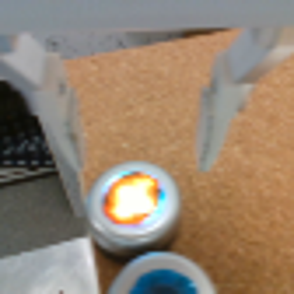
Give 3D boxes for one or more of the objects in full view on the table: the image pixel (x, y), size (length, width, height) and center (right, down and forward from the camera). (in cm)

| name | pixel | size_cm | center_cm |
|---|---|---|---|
| silver metal tin | [113, 239] | [6.6, 6.2, 3.9] | [-0.9, 5.0, 27.0] |

